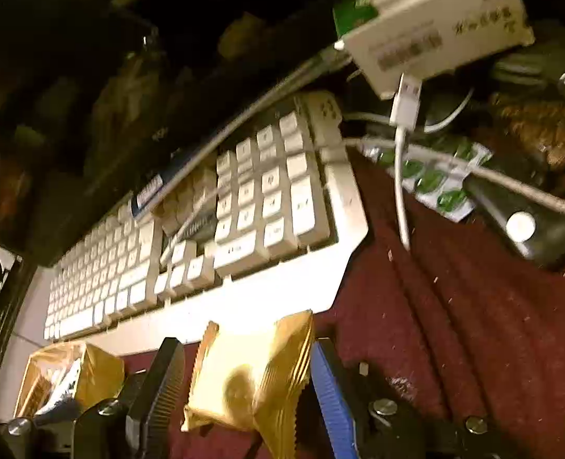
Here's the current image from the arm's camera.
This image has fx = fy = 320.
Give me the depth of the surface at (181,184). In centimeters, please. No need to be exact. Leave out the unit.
26
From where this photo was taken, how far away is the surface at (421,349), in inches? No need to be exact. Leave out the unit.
5
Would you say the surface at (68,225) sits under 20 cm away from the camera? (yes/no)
No.
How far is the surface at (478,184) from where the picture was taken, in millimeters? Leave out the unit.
129
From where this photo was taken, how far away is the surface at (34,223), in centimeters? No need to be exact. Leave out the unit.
33
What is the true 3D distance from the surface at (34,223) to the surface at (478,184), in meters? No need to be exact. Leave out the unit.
0.46
